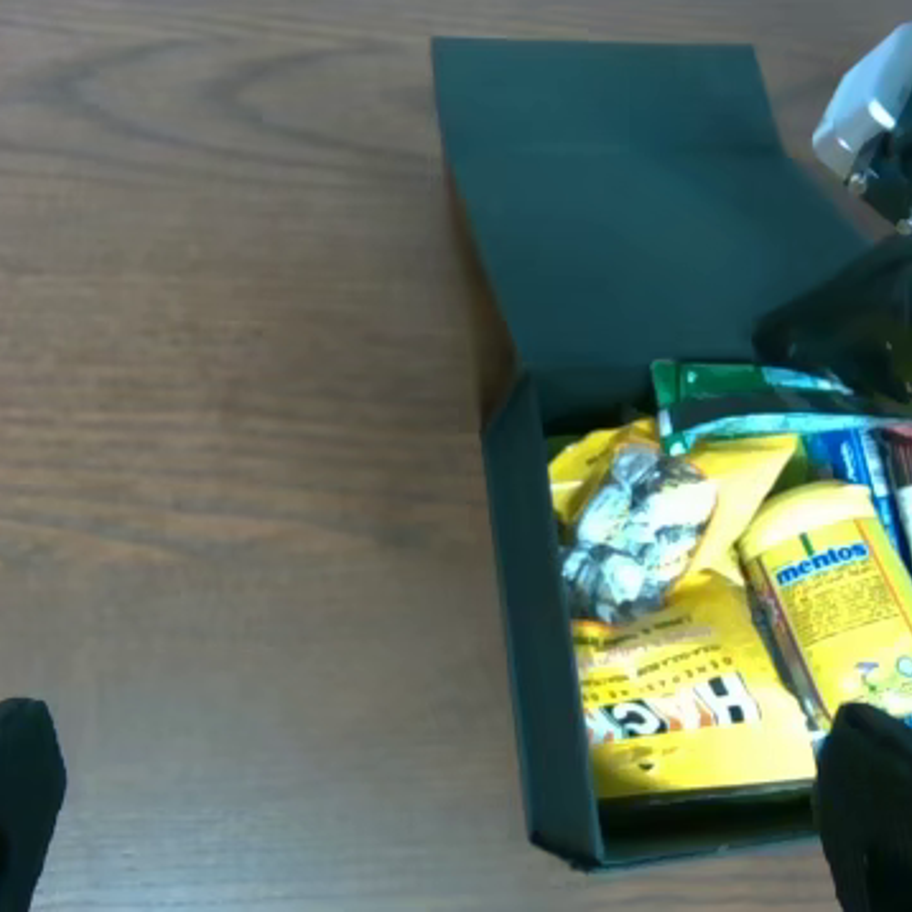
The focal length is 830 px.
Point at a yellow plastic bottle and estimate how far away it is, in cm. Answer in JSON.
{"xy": [859, 640], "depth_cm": 30.7}
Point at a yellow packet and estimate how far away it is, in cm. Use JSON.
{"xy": [694, 717], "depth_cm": 30.6}
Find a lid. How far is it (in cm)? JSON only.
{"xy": [655, 225], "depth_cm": 40.5}
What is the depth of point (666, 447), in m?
0.33
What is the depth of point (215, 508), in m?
0.37
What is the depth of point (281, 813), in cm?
33.7
